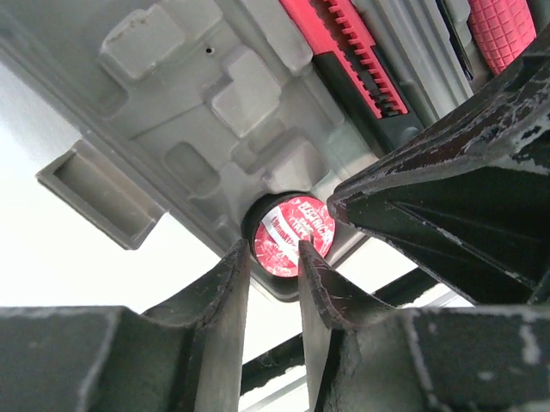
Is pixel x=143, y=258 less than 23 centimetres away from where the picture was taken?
Yes.
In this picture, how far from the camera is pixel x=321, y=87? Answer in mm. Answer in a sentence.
Pixel x=321, y=87 lies at roughly 153 millimetres from the camera.
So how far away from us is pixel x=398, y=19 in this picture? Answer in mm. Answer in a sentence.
Pixel x=398, y=19 sits 139 millimetres from the camera.
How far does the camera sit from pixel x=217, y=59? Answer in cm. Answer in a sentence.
Looking through the camera, pixel x=217, y=59 is about 13.7 centimetres away.
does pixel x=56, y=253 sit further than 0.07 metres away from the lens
Yes.
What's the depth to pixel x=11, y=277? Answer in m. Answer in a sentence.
In camera coordinates, pixel x=11, y=277 has a depth of 0.146 metres.
